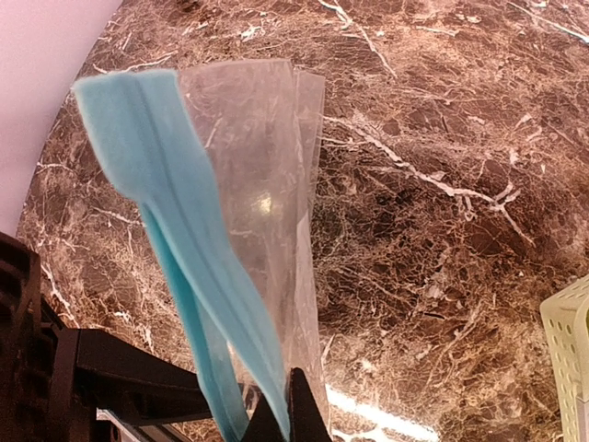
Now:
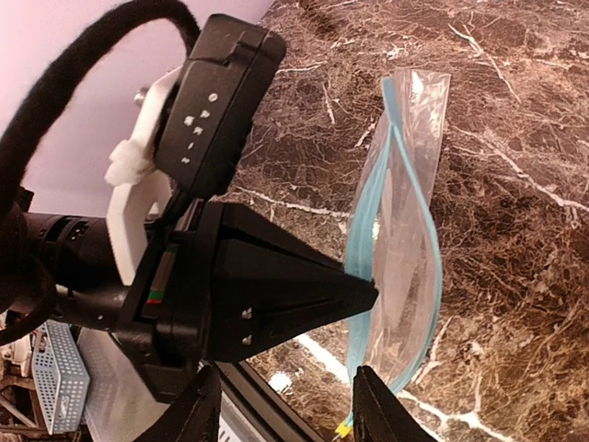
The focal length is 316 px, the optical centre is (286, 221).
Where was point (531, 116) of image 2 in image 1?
[410, 92]
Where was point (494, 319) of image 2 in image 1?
[383, 333]
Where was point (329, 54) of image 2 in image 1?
[181, 42]
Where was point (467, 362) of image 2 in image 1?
[359, 381]
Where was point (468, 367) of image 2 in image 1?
[362, 386]
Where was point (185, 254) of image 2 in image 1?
moved
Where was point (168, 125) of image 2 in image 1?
moved
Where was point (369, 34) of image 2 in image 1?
[224, 14]
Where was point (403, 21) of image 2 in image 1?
out of view
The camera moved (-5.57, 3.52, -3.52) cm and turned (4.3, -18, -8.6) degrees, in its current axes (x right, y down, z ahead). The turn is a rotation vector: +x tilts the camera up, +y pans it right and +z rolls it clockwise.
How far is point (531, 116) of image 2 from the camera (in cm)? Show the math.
Match in image 1: (410, 92)
Lens distortion: too large to triangulate
Depth by eye ~ 25.4 cm
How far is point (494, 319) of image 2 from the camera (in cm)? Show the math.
Match in image 1: (383, 333)
Lens distortion: too large to triangulate
Depth by eye ~ 23.0 cm
